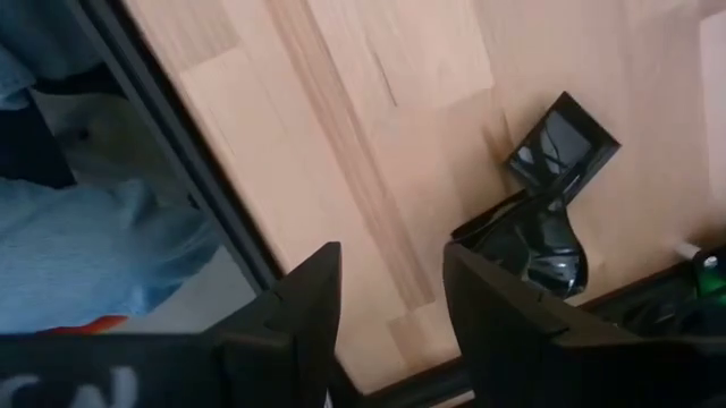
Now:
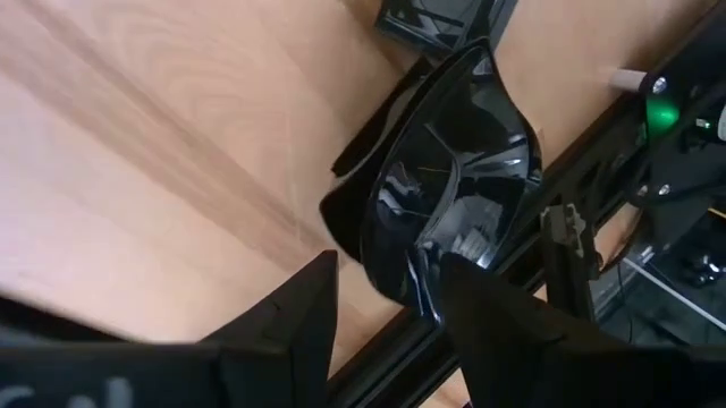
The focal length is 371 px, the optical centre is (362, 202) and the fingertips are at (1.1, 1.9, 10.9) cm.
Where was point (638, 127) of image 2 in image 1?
[689, 288]
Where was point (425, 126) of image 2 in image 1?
[515, 226]
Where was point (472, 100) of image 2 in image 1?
[545, 222]
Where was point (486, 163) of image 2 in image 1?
[542, 260]
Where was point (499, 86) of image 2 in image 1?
[565, 221]
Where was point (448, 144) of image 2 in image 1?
[526, 241]
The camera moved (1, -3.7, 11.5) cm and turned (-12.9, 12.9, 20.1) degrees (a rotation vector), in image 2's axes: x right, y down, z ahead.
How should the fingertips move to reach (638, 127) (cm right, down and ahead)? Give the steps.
Same point in image 1: (689, 288)
Lens distortion: small
With the camera's turn undone = (689, 288) rotated by (12.9, -12.9, -20.1) degrees = (560, 111)
Parallax in x = 560 − 638 = -78 px
Pixels from centre = 560 − 362 = 198 px
Depth = (focal length × move right − pixels from centre × move ahead) ÷ parallax = (371 × 1 − 198 × 11.5) ÷ (-78) = (371 − 2277) ÷ (-78) = -1906 ÷ (-78) = 24.4 cm
Right of the camera ≈ 18.4 cm
Down from the camera ≈ -5.1 cm
Offset = (right, down, depth) − fingertips = (18.4, -5.1, 24.4) − (1.1, 1.9, 10.9) = (17.3, -7.0, 13.5) cm
Would the fingertips close on that exact spot? no
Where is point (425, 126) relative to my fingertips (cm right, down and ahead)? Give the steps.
Same point in image 1: (515, 226)
Lens distortion: small
With the camera's turn undone = (515, 226) rotated by (12.9, -12.9, -20.1) degrees = (413, 106)
Parallax in y = 106 − 126 = -20 px
Pixels from centre = 106 − 202 = -96 px
Depth = (focal length × move down − pixels from centre × move ahead) ÷ parallax = (371 × (-3.7) − (-96) × 11.5) ÷ (-20) = (-1372.7 − (-1104)) ÷ (-20) = -268.7 ÷ (-20) = 13.4 cm
Right of the camera = (x − centre x) × depth ÷ focal length = (425 − 362) × 13.4 ÷ 371 = 2.3 cm
Down from the camera = (y − centre y) × depth ÷ focal length = (126 − 202) × 13.4 ÷ 371 = -2.7 cm
Offset = (right, down, depth) − fingertips = (2.3, -2.7, 13.4) − (1.1, 1.9, 10.9) = (1.2, -4.6, 2.5) cm
Would the fingertips close on that exact spot? no
